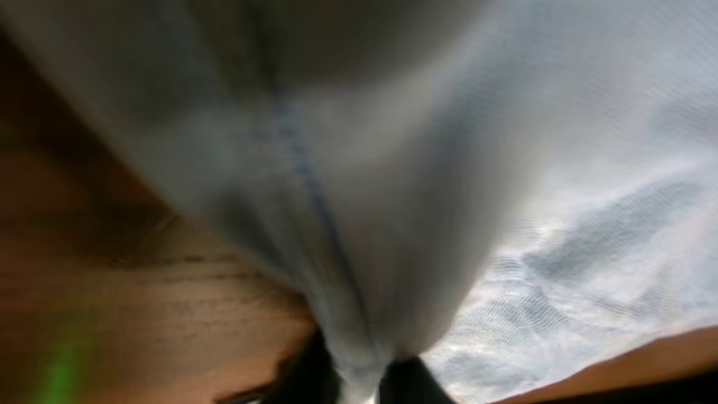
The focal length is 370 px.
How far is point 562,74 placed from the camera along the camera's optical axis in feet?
0.25

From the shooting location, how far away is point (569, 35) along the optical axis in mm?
69

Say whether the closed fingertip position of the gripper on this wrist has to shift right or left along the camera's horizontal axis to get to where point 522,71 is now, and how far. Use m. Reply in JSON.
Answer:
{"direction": "right", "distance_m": 0.033}

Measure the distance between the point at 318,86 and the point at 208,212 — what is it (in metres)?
0.03

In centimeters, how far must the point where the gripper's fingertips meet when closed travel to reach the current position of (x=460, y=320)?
3.5

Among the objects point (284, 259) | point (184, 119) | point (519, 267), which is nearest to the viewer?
point (184, 119)

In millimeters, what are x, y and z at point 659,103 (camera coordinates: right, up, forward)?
(69, 23, 83)

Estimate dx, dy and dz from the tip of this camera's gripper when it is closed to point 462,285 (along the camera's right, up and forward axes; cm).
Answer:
(3.0, 1.0, 0.9)

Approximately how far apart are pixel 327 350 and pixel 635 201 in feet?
0.31

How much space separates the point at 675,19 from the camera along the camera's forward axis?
0.236 ft

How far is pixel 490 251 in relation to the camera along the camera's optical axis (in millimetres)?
102

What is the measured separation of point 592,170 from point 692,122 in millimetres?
24

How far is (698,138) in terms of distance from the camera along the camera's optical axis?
0.09 meters

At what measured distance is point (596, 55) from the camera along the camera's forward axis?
0.241ft

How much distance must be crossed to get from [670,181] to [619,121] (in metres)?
0.03

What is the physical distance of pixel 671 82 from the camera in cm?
8.0

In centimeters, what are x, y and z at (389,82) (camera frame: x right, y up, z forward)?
(0.5, 2.1, 6.5)

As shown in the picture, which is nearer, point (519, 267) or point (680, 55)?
point (680, 55)

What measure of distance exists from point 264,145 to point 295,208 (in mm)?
16

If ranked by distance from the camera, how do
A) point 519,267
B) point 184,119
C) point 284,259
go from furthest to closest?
point 519,267, point 284,259, point 184,119

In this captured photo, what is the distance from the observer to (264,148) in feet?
0.22

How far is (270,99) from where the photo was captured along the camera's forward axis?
6.1 centimetres

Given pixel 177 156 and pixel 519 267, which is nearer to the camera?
pixel 177 156

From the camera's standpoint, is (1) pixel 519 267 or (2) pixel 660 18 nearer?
(2) pixel 660 18

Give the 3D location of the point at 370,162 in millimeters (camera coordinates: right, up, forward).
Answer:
(2, 8, 75)
